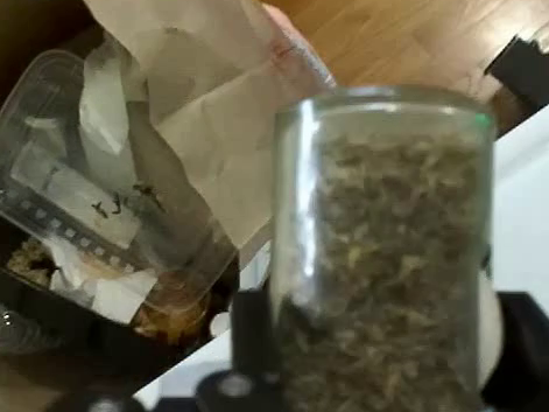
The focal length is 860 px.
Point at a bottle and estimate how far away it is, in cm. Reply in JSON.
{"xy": [384, 276], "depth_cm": 15.2}
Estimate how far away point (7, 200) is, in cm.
72.9
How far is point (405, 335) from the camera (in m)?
0.151
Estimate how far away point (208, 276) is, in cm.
73.9
